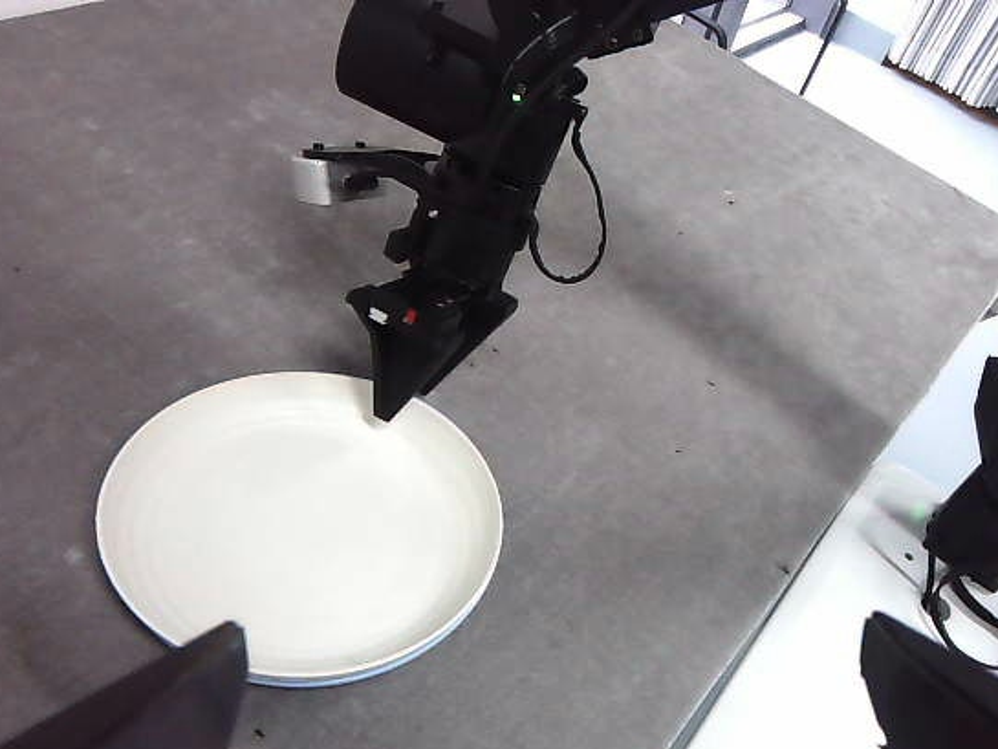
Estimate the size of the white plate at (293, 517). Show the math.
Physical span ≈ 20.9 cm
Opposite edges: (97, 529), (500, 529)
Apparent span = 500 − 97 = 403 px
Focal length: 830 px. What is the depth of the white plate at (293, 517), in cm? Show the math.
Distance from the camera = focal length × physical span ÷ apparent span = 830 × 20.9 ÷ 403 = 43.0 cm
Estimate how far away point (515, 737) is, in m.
0.423
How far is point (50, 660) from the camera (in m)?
0.391
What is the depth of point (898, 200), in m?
0.895
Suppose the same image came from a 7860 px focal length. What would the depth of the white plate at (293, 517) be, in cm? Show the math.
Distance from the camera = focal length × physical span ÷ apparent span = 7860 × 20.9 ÷ 403 = 407.6 cm
